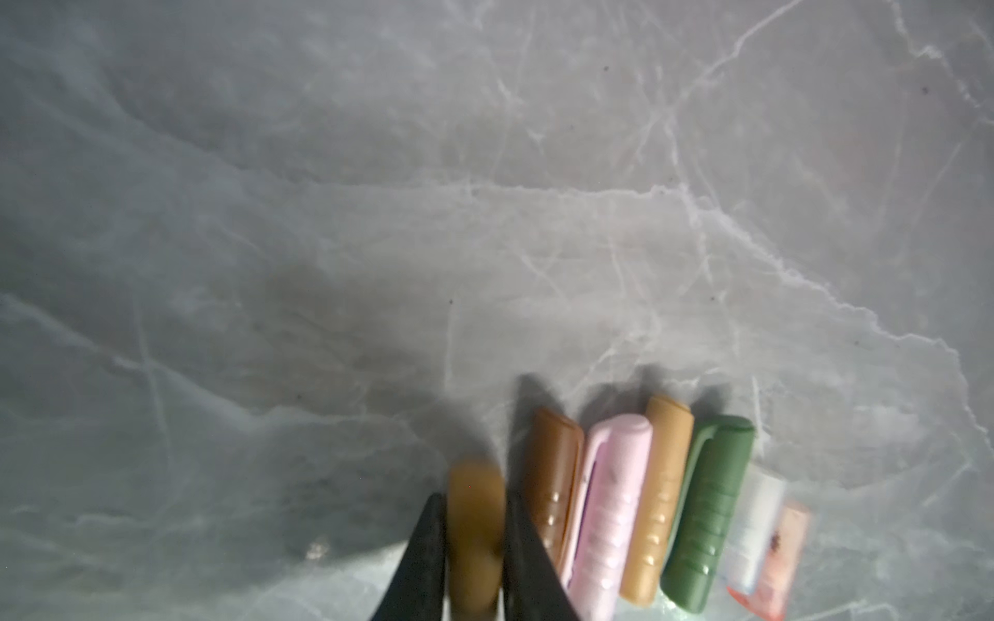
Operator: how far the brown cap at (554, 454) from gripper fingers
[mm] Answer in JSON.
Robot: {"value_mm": 27}
